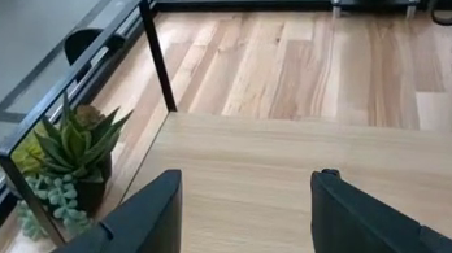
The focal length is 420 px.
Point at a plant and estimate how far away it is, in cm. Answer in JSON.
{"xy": [77, 145], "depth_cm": 36.9}
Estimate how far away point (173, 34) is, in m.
0.699
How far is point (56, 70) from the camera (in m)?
2.483
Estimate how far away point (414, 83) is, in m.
0.514
